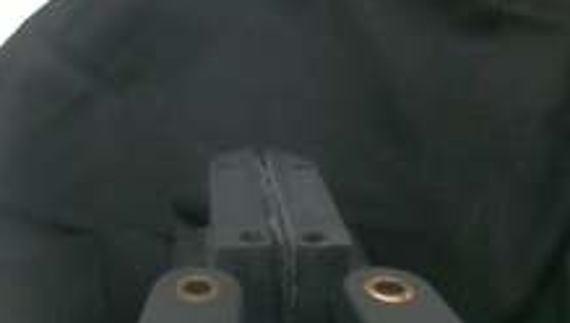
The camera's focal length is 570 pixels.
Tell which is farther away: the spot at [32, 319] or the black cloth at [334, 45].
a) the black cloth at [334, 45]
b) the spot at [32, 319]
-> a) the black cloth at [334, 45]
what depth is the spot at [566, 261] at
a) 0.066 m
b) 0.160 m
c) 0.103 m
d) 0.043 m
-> b) 0.160 m
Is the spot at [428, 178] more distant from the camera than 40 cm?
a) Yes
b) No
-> b) No
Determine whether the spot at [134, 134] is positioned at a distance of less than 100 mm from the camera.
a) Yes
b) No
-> b) No
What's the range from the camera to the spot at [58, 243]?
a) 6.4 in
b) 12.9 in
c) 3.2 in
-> a) 6.4 in
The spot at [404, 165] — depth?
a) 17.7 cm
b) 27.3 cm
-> a) 17.7 cm
